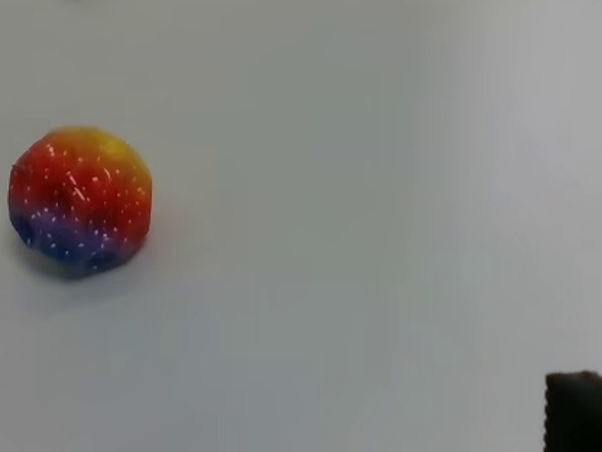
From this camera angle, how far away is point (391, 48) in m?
0.506

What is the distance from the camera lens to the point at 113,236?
40.0 cm

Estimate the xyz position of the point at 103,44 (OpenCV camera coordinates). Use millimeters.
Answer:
(-121, -111, 544)

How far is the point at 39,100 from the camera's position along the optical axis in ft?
1.699

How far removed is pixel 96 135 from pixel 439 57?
0.202 m

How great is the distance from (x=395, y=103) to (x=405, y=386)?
0.173 metres

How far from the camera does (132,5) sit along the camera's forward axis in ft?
1.853

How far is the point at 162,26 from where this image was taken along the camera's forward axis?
547mm

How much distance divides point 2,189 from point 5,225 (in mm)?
27

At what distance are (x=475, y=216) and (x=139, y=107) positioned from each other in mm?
204

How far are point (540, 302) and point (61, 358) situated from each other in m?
0.219

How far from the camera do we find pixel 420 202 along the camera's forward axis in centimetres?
43.2

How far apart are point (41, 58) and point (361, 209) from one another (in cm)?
23.7

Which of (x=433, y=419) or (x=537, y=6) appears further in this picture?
(x=537, y=6)

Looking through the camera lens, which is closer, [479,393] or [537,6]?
[479,393]

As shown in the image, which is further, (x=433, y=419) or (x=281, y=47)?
(x=281, y=47)

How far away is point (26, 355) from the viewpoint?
405 mm

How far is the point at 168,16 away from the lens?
552mm

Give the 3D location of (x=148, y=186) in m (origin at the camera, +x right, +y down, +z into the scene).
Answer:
(-0.072, -0.019, 0.415)

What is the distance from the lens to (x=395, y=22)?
520 millimetres

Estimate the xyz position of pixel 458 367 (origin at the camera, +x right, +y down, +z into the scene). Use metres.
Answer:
(0.067, 0.060, 0.371)
